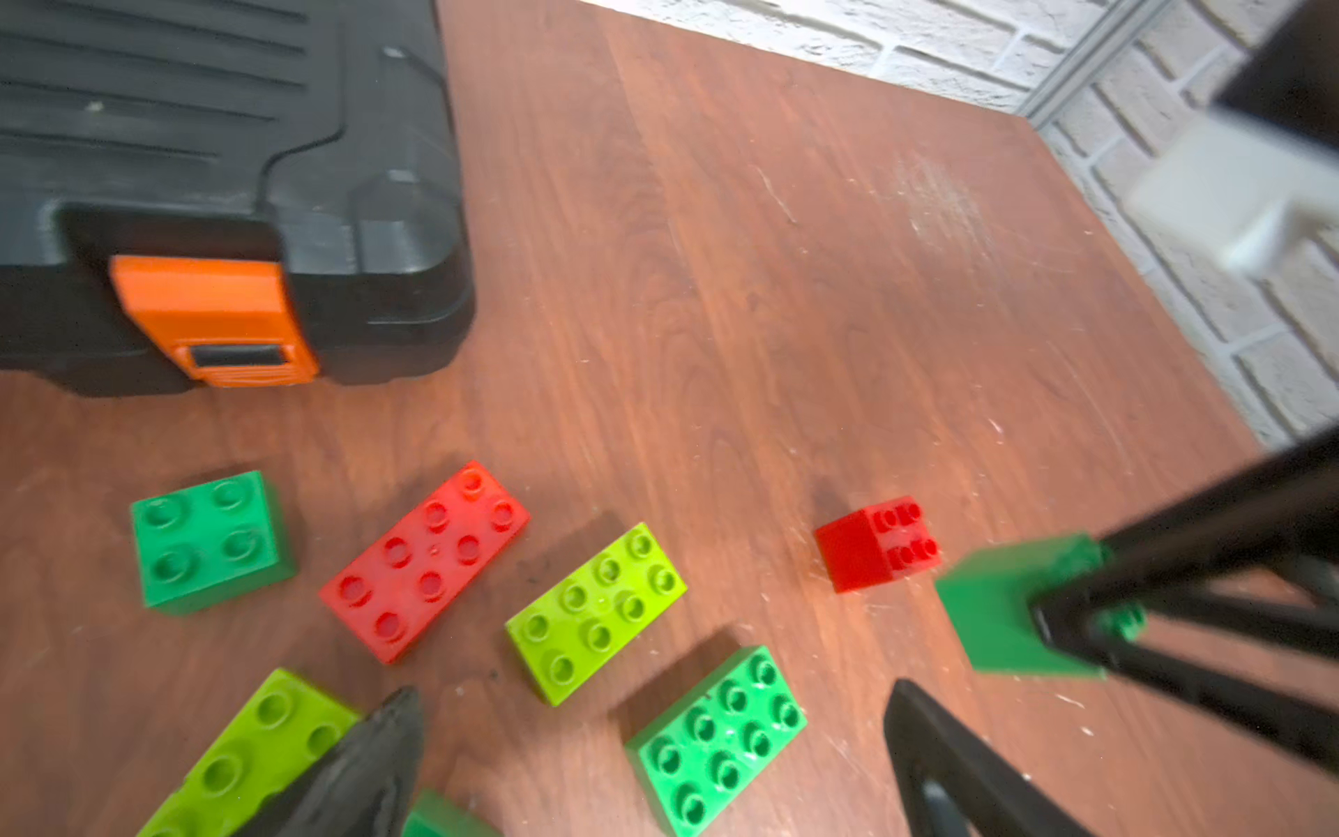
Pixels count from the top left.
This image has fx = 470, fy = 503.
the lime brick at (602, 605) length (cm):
6
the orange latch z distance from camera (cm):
14
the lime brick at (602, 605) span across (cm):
3
